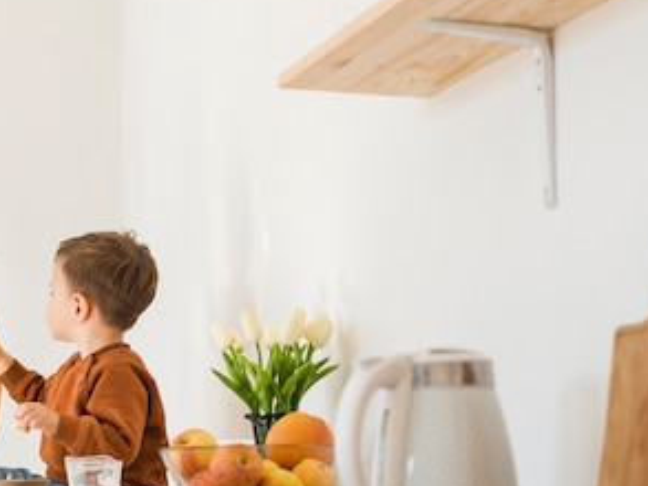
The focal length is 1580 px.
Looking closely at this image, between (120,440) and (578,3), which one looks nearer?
(578,3)

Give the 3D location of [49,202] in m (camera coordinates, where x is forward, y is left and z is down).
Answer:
(3.41, 0.59, -0.09)

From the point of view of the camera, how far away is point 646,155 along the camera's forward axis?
1.44 metres

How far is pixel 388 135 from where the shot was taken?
205 cm

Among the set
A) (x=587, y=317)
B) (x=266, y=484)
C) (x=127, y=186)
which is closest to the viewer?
(x=587, y=317)

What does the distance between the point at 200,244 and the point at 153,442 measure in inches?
21.3

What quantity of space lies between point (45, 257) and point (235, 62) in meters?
0.90

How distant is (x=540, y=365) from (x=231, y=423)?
1.09 meters

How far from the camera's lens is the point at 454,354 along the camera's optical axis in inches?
55.9

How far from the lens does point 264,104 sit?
254 cm

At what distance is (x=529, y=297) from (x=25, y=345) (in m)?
1.87

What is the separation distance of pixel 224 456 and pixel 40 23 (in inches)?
74.6

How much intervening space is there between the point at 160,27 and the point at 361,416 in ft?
6.53

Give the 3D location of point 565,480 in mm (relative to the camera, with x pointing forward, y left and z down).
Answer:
(1575, -241, 238)

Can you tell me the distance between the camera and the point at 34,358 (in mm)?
3316

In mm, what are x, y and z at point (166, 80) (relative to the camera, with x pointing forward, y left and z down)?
(3100, 306, -316)

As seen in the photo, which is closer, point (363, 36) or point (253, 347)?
point (363, 36)

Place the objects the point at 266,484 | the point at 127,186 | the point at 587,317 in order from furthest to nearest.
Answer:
the point at 127,186 → the point at 266,484 → the point at 587,317

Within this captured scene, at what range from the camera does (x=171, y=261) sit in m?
3.05

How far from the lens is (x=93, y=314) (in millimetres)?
2531

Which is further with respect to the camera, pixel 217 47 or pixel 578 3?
pixel 217 47

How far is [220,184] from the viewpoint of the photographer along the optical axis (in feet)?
9.03

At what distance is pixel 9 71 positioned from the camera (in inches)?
135
